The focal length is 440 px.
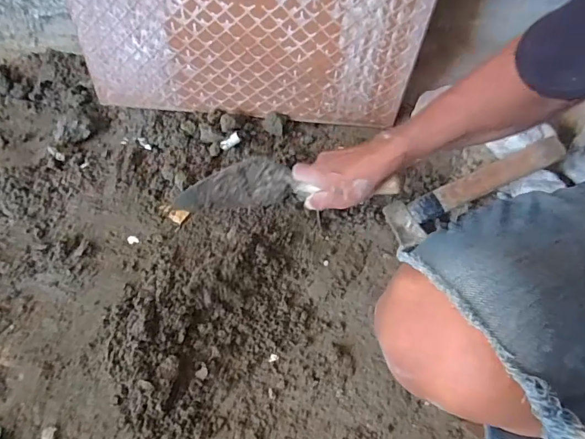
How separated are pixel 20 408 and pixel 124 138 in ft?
1.406

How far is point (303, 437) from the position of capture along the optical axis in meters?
0.566

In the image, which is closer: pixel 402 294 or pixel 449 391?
pixel 449 391

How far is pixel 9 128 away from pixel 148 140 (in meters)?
0.248

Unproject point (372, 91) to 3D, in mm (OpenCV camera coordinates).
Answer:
(128, -204, 688)

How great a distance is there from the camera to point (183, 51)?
63.8 centimetres

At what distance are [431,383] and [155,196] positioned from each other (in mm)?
560

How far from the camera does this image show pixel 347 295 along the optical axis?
25.28 inches

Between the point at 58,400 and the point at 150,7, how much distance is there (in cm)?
54.0

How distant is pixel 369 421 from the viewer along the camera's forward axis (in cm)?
57.6

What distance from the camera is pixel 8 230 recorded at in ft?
2.236

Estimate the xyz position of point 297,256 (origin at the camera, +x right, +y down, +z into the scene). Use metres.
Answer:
(0.008, 0.055, 0.661)

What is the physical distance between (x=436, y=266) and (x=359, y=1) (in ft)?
1.486

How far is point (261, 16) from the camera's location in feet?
1.936

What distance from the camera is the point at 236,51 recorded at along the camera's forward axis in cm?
63.7

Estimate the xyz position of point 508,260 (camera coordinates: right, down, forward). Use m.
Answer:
(0.113, 0.021, 0.231)

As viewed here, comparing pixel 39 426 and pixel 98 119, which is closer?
pixel 39 426

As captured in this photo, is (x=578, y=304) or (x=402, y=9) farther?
(x=402, y=9)

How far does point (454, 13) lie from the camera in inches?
27.89

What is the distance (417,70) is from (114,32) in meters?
0.517

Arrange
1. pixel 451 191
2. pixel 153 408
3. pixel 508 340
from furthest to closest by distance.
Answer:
pixel 451 191 → pixel 153 408 → pixel 508 340

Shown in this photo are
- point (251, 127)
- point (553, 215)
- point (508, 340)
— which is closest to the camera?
point (508, 340)

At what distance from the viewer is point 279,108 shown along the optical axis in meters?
0.722
